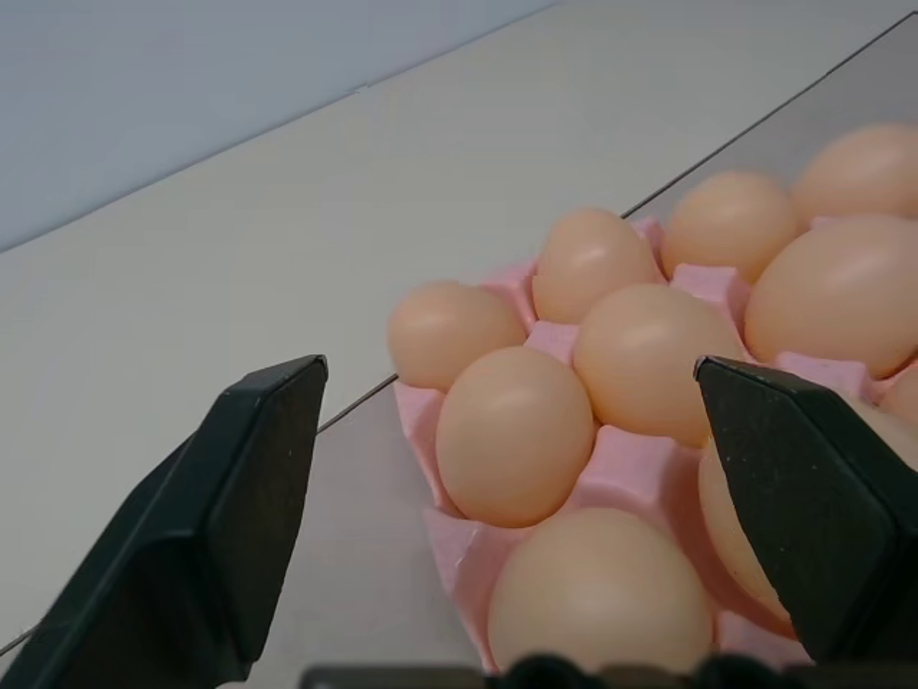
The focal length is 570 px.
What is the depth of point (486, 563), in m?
0.12
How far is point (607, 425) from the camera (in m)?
0.13
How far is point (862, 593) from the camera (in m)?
0.06
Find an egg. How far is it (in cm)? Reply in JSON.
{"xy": [597, 592], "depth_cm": 9.7}
